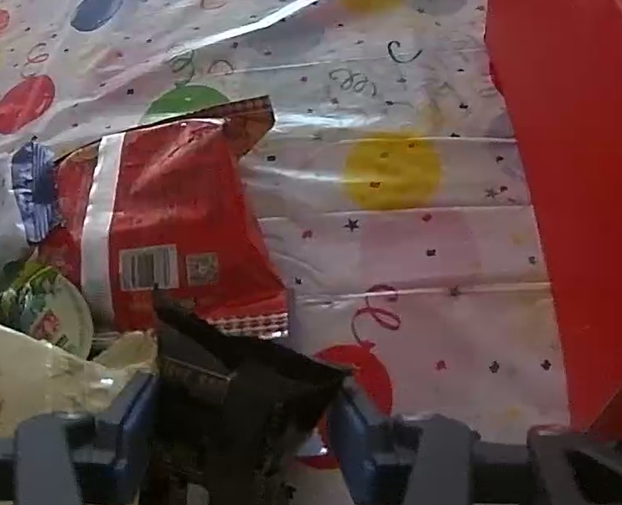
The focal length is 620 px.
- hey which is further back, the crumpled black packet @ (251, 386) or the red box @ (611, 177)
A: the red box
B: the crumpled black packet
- A
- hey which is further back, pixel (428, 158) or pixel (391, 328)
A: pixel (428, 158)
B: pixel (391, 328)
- A
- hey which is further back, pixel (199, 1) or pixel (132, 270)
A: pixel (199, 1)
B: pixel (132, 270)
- A
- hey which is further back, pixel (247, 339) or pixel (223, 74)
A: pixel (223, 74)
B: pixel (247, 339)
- A
